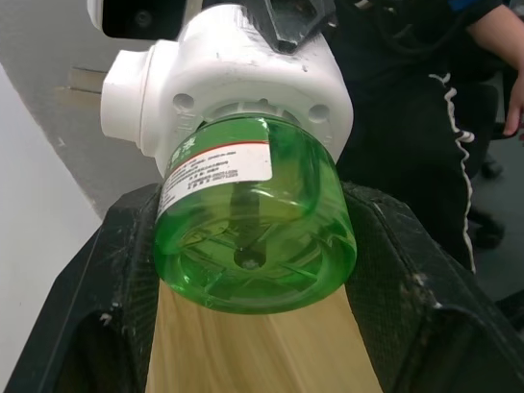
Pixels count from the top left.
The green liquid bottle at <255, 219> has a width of 3.8 cm.
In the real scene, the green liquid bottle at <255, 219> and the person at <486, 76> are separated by 104.8 cm, point to point.
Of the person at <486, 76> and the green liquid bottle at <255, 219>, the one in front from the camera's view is the green liquid bottle.
